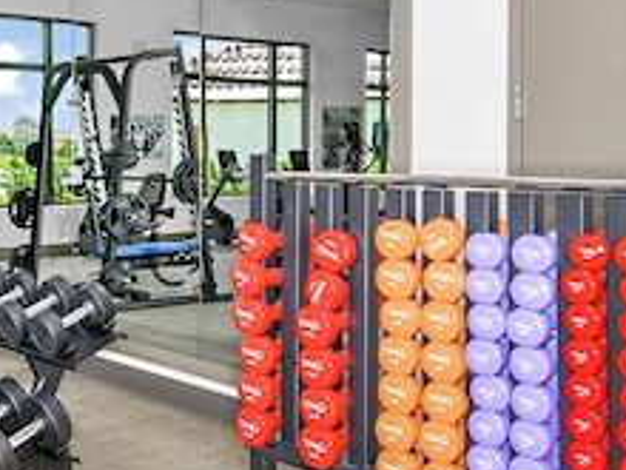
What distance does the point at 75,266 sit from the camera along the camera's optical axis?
5770 millimetres

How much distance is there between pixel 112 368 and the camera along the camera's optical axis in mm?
4968

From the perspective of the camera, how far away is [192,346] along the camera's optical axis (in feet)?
15.6

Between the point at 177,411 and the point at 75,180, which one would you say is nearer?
the point at 177,411

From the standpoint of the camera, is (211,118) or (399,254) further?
(211,118)

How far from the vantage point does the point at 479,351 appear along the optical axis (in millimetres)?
2043

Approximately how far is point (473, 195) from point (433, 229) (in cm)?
11

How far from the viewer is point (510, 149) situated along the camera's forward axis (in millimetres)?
3368

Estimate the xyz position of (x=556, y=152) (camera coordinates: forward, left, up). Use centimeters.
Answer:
(327, -71, 25)

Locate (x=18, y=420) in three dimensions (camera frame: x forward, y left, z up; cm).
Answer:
(297, 91, -58)

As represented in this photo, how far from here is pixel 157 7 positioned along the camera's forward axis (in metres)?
4.91

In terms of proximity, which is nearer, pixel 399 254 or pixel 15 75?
pixel 399 254

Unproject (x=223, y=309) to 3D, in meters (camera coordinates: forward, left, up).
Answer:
(4.71, 0.43, -0.35)

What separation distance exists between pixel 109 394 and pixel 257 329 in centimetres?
269

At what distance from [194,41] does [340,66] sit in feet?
3.32

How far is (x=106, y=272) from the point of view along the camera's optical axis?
18.3ft

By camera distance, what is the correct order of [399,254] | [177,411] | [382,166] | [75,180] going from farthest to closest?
[75,180], [177,411], [382,166], [399,254]

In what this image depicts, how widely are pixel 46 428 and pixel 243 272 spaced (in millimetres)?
1042

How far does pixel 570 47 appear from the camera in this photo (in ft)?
10.6

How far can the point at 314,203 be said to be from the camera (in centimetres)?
231

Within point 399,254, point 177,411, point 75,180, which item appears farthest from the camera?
point 75,180

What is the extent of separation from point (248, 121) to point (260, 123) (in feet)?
0.28

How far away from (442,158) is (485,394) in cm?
159
